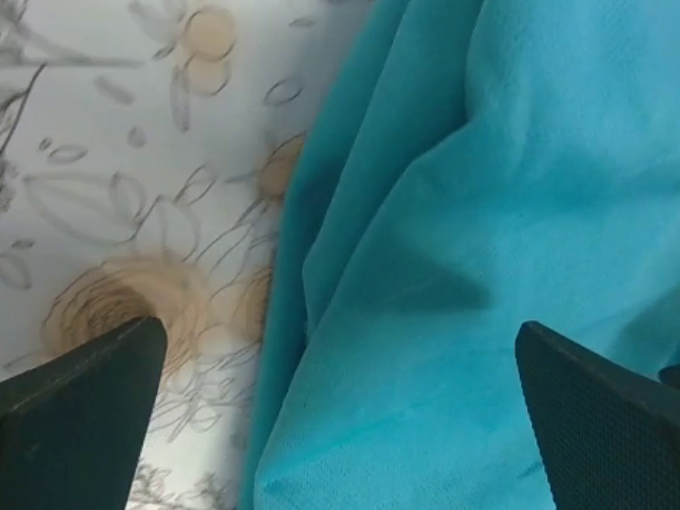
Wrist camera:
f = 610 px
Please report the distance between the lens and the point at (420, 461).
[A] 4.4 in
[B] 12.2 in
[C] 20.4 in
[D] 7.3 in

[D] 7.3 in

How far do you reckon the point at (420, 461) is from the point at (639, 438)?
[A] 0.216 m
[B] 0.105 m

[B] 0.105 m

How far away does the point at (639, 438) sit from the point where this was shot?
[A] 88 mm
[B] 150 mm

[A] 88 mm

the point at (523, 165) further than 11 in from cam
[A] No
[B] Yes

[A] No

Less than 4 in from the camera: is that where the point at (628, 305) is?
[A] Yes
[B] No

[B] No

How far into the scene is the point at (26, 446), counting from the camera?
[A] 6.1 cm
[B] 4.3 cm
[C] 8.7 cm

[C] 8.7 cm

